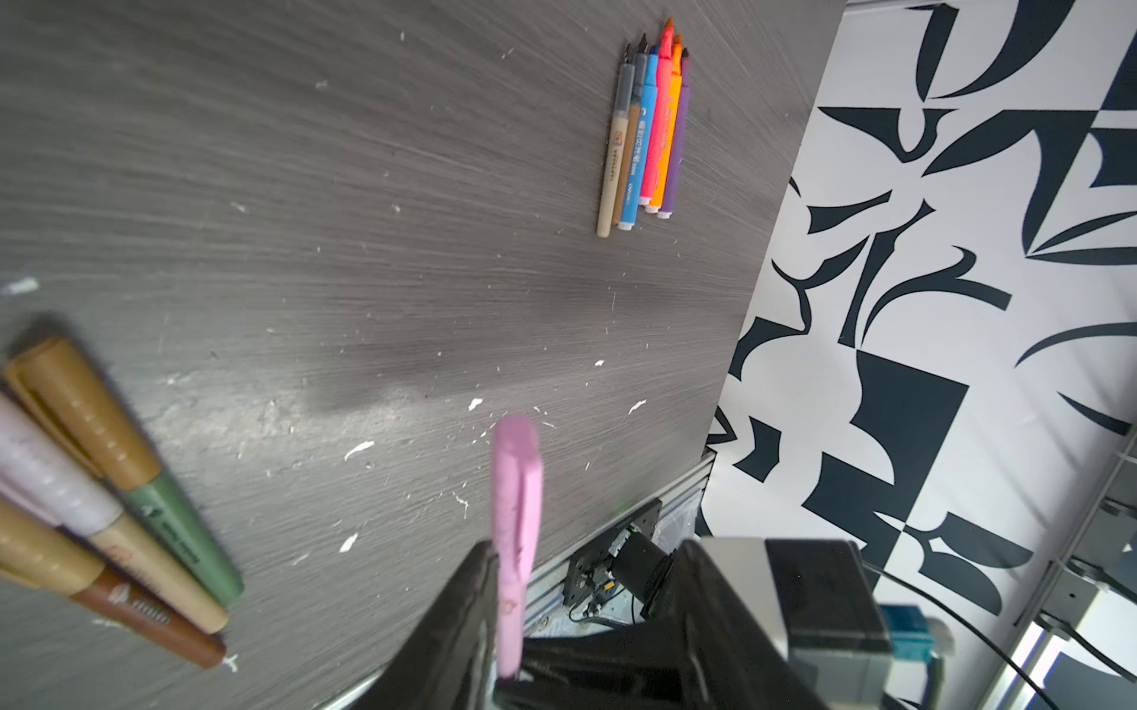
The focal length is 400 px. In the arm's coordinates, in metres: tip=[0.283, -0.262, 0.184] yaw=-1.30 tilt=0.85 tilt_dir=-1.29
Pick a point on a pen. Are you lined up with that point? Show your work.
Pen: pixel (516, 522)
Where the gripper would land, going straight down: (513, 508)
Offset right in the picture ~ 0.001 m
Offset up in the picture ~ -0.007 m
Picture right, in the arm's axes = (cos(yaw), sin(yaw)) = (cos(-1.30), sin(-1.30)) = (0.267, -0.964)
Picture up, in the arm's axes = (-sin(yaw), cos(yaw)) = (0.964, 0.267)
Move = offset right * picture right + offset up * picture up = 0.001 * (0.267, -0.964) + (-0.007) * (0.964, 0.267) = (-0.006, -0.003) m
Target = tip + move = (0.283, -0.262) + (-0.006, -0.003) = (0.277, -0.265) m
Distance to move = sqrt((-0.006)**2 + (-0.003)**2) = 0.007 m
Lined up (within 0.02 m)? 0.007 < 0.02, so yes
